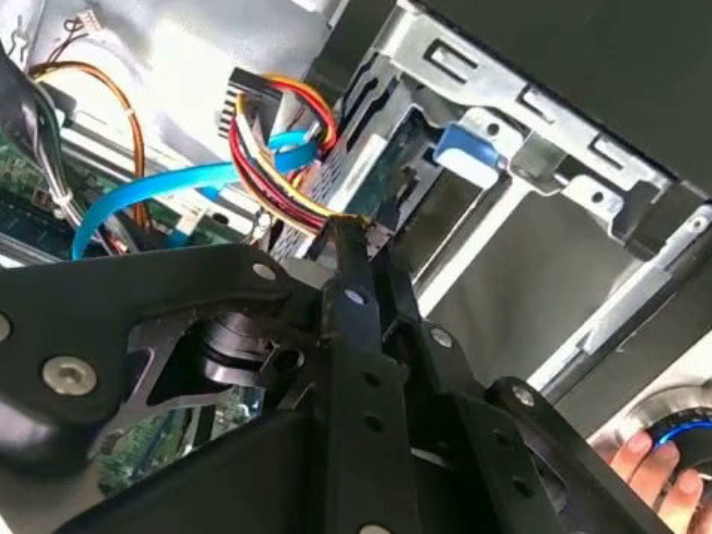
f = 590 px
How far does the point at x=574, y=131 sit from the point at x=335, y=469? (Unit: cm) Answer in JSON.

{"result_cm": 10.6}

How far does the point at x=30, y=344 sit from the point at x=516, y=189? (Unit: cm) Answer in JSON.

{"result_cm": 13.0}

How far does the point at x=452, y=191 sit from the point at x=535, y=149? (Unit: cm) Answer in JSON.

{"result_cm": 2.5}

Taking 10cm as the threshold, is the point at x=30, y=344 beyond it from the camera? Answer in JSON.

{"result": false}

How far away does the point at x=574, y=131 sit from the point where this was shot? (Unit: cm) Answer in JSON.

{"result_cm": 14.2}

From the camera's point of view, is the point at x=298, y=87 more than 27cm away? Answer in JSON.

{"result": false}

Give me the range from the camera to the point at x=335, y=469. (Unit: cm) Answer in JSON.

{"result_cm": 7.0}

Camera-to-point at x=516, y=189 range? (Unit: cm) Answer in JSON.

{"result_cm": 16.4}

